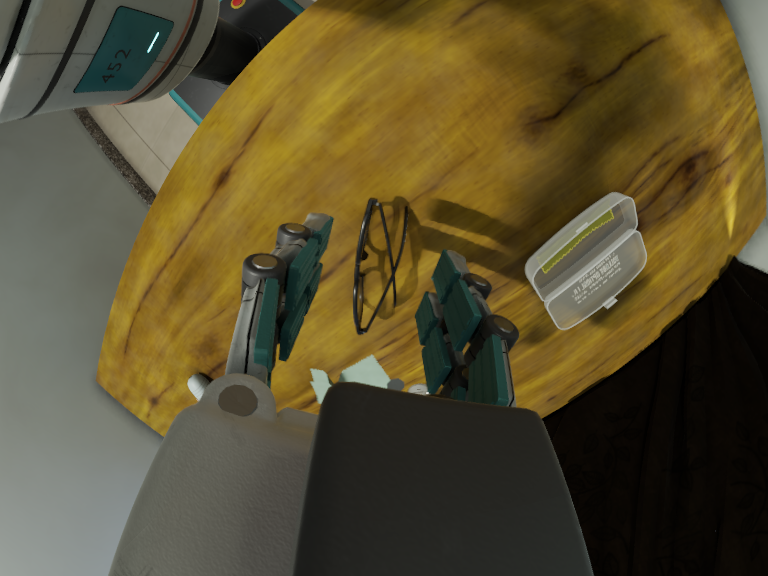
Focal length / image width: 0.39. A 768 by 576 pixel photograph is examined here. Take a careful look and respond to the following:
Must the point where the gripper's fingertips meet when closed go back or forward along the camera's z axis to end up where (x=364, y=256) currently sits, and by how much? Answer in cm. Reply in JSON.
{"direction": "forward", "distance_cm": 12.5}

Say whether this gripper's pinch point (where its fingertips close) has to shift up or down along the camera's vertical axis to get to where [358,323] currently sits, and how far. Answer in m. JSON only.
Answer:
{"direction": "down", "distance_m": 0.035}

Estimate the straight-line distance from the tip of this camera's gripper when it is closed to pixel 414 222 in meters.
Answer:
0.15

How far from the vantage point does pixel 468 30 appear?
18.6 cm

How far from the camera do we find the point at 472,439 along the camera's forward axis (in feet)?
0.10

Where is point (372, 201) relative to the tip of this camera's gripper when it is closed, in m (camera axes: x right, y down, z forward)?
(-0.005, -0.069, 0.081)

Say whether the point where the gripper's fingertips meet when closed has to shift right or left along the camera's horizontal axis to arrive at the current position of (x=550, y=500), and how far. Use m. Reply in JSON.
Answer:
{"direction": "right", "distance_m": 0.023}

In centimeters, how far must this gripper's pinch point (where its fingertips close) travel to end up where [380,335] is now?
21.0

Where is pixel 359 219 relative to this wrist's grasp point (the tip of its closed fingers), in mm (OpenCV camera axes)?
(-20, -66, 131)

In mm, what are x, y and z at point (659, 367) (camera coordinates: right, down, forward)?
(431, 124, 309)

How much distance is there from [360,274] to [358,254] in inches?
1.38

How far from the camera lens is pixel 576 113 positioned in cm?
21.6

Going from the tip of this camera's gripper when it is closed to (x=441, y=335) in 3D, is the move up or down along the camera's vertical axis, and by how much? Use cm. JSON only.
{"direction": "down", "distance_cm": 2.3}

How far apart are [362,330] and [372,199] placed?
0.439 ft

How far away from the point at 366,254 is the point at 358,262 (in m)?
0.02

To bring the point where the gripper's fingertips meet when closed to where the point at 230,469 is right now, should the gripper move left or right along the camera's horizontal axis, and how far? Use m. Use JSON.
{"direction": "left", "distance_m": 0.020}

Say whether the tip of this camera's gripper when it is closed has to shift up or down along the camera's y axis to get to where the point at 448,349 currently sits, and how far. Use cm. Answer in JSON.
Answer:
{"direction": "down", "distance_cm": 2.9}

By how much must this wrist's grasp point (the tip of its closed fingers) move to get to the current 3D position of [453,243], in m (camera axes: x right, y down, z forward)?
(0.074, -0.044, 0.142)

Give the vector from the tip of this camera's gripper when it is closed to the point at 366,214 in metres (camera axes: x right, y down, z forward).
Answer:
(-0.010, -0.059, 0.085)

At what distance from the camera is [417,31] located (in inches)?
7.46
